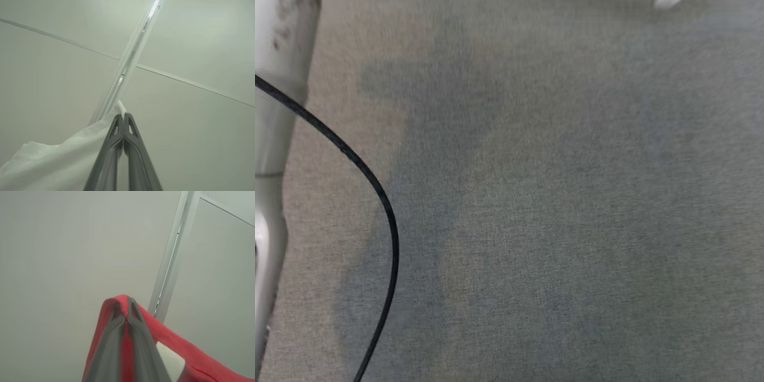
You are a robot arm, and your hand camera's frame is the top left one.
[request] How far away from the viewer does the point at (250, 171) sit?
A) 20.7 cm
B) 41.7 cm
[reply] B
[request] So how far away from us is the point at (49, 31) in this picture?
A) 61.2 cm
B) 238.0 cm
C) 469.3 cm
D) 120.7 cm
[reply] A
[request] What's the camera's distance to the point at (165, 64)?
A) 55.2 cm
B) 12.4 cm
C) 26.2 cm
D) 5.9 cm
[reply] A
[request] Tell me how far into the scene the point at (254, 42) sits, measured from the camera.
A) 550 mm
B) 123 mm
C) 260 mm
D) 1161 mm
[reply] A
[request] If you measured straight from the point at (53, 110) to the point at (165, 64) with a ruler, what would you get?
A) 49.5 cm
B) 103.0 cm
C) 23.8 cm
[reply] A
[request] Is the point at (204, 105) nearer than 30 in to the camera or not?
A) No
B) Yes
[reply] B
